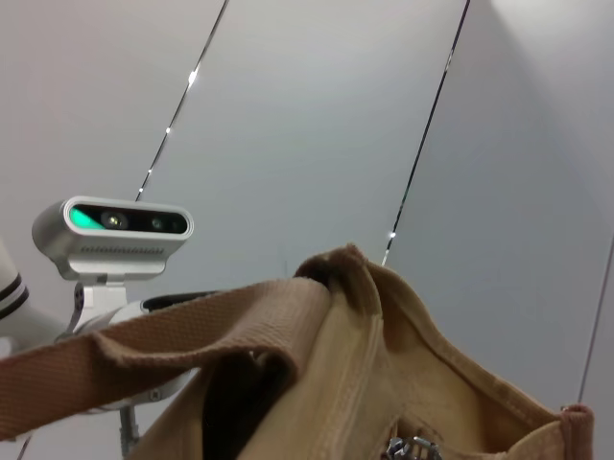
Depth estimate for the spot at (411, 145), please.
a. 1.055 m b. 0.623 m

a

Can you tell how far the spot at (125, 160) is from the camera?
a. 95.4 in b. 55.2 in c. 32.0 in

c

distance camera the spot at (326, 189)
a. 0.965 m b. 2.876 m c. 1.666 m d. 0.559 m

a

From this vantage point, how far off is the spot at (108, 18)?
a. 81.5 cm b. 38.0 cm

a

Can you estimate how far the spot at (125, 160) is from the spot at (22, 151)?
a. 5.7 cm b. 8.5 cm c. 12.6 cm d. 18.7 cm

c

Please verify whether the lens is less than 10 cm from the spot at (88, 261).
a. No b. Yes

a

